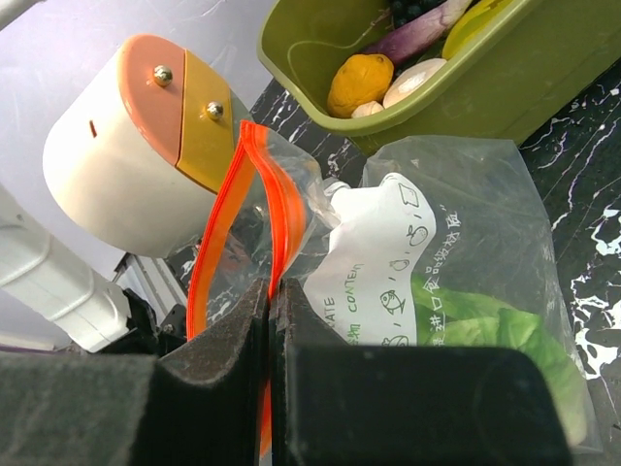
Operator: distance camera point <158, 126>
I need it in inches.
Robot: 17.3 in.
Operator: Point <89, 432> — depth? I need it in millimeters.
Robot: 30 mm.
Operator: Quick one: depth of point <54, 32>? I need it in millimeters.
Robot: 570 mm.
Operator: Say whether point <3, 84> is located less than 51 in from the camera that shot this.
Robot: Yes.
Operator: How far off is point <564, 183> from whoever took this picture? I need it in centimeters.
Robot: 37.1 cm.
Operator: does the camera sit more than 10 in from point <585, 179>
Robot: Yes.
